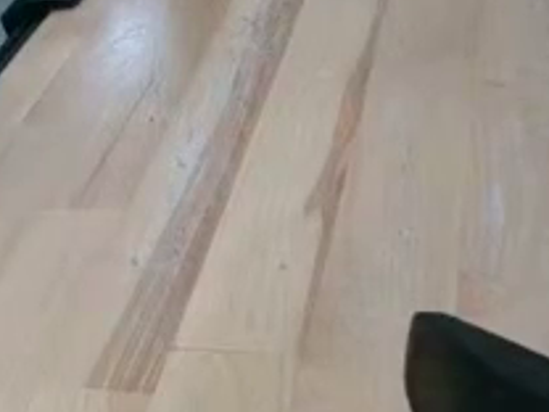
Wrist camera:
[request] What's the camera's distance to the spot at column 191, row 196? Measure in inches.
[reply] 14.8
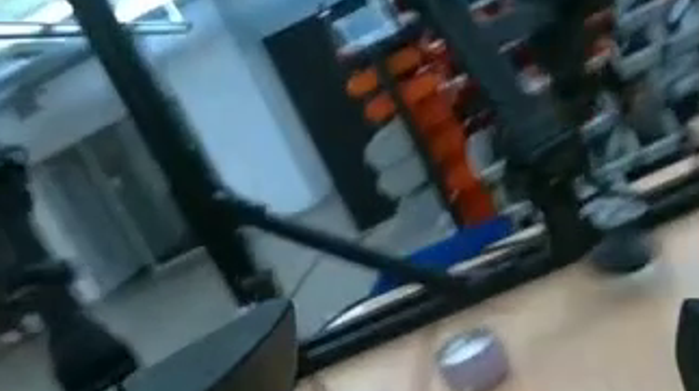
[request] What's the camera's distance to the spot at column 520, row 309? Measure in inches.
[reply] 27.7
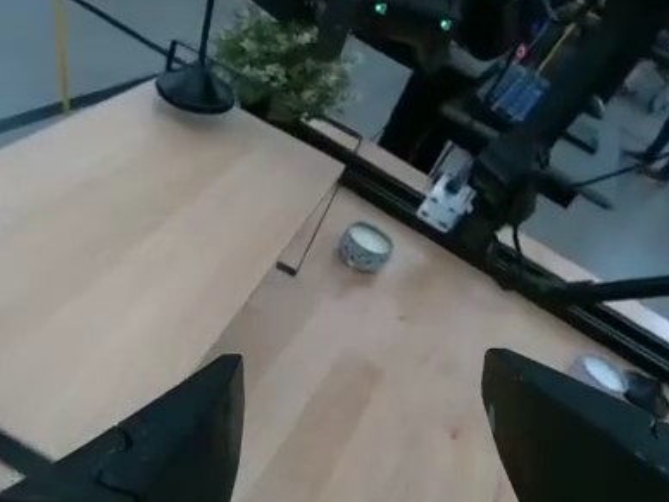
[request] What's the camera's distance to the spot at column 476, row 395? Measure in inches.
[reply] 23.2
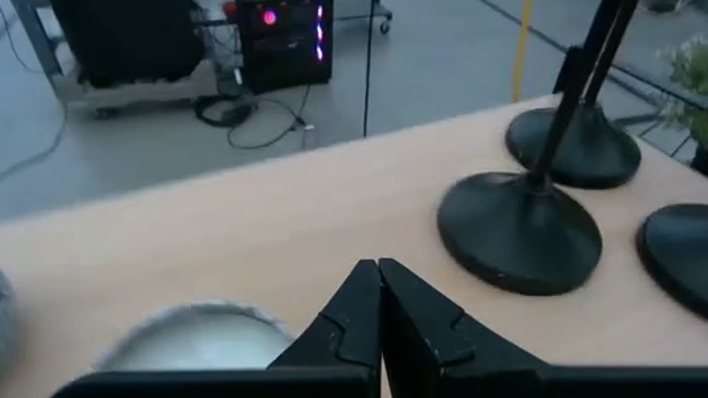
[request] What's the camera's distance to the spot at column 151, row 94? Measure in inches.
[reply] 80.9
